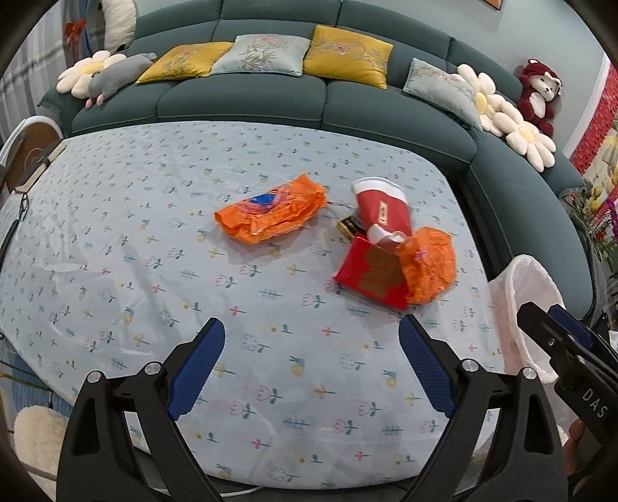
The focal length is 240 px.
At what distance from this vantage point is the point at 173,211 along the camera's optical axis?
293 mm

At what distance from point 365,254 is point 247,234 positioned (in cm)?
12.9

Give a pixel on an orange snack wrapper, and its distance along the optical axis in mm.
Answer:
(270,214), 286 mm

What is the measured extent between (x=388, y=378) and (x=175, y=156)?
476 millimetres

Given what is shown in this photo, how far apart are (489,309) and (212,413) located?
373 millimetres

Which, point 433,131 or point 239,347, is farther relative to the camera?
point 433,131

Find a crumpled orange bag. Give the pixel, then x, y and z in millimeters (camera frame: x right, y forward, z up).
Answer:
(429, 264), at (121, 219, -14)

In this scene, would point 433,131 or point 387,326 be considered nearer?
point 387,326

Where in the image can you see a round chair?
(27, 150)

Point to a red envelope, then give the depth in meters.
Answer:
[367, 272], 0.245 meters

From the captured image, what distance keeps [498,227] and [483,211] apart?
14.1cm

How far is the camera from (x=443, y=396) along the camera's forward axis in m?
0.063

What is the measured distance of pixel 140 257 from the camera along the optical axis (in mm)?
244

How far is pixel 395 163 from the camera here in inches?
17.26

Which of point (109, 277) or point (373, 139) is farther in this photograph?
point (373, 139)

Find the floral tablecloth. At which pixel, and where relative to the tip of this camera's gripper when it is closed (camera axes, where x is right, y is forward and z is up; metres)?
(155,270), offset (-0.183, 0.108, 0.012)

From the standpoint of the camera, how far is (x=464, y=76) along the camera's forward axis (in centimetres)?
89.9

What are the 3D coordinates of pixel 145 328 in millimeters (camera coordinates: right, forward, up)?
(-174, 198, -83)

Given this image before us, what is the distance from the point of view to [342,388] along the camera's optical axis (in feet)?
0.656

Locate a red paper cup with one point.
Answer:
(381, 210)

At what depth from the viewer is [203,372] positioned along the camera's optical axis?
0.275 feet

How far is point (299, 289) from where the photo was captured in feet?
0.842

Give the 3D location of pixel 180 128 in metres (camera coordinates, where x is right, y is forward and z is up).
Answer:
(-0.292, 0.430, 0.279)
